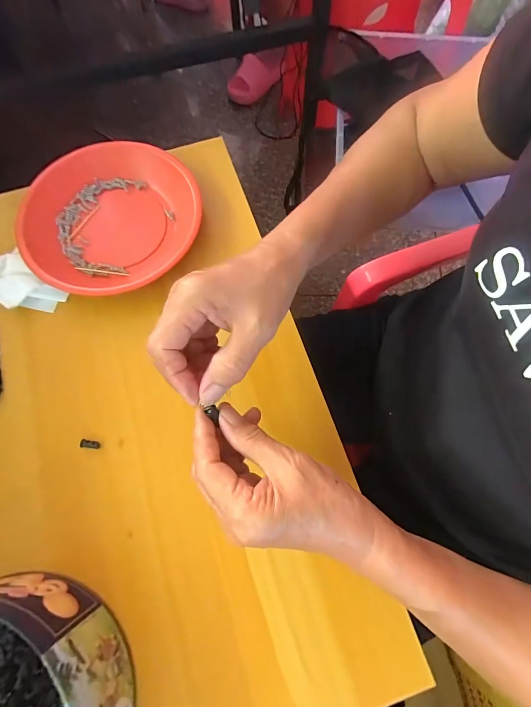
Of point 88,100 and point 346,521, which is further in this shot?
point 88,100

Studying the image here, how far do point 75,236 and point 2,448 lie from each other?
23.7cm

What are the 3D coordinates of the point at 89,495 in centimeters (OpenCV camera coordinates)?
(-15.9, 12.9, 31.0)

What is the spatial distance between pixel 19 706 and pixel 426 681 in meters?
0.307

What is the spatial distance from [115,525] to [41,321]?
0.725 ft

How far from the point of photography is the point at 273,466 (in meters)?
0.220

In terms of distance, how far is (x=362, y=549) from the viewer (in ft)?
0.700

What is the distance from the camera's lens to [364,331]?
0.497 metres

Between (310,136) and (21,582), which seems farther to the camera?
(310,136)

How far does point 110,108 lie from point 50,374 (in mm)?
1104

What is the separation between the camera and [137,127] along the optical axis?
3.708 feet

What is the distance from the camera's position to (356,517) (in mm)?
217

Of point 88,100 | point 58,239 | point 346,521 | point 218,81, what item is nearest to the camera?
point 346,521

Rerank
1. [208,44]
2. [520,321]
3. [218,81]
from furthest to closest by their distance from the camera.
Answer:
[218,81] > [208,44] > [520,321]

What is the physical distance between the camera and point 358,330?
1.631 ft

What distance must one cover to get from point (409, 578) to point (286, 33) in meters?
0.774

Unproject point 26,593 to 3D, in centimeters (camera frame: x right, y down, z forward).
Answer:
(-17.7, 17.9, 25.2)

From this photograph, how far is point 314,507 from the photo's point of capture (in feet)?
0.692

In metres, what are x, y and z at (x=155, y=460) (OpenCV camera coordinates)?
(-0.102, 0.100, 0.318)

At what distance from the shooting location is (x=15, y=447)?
32.4cm

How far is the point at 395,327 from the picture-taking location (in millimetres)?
406

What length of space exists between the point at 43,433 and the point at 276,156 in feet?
3.476

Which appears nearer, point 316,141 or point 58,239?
point 58,239
